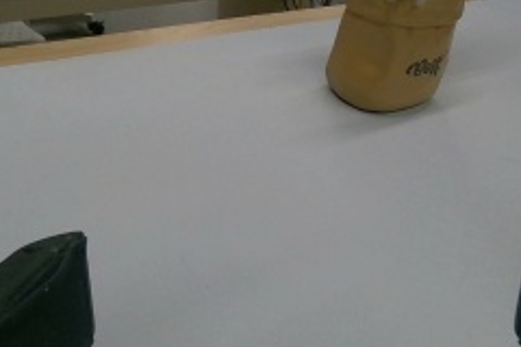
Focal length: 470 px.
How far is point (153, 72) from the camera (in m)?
0.361
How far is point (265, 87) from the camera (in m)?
0.352
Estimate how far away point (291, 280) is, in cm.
20.5
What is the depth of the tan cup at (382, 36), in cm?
31.8
